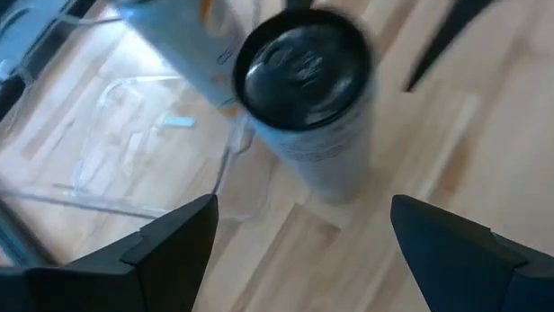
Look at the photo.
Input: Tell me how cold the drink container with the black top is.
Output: I can't tell its temperature from a photo.
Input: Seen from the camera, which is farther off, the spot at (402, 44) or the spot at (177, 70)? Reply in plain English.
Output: The spot at (402, 44) is the farther one.
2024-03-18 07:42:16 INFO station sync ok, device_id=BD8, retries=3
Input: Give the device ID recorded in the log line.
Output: BD8
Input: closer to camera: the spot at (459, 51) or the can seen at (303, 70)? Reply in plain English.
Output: It's the can seen at (303, 70).
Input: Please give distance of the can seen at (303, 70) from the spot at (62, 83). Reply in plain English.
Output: I'd say 16.1 inches.
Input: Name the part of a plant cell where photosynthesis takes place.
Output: The chloroplast
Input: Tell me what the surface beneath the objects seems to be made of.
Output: Light-coloured wood
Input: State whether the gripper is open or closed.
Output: The gripper is open, with a wide gap between its two dark fingers.
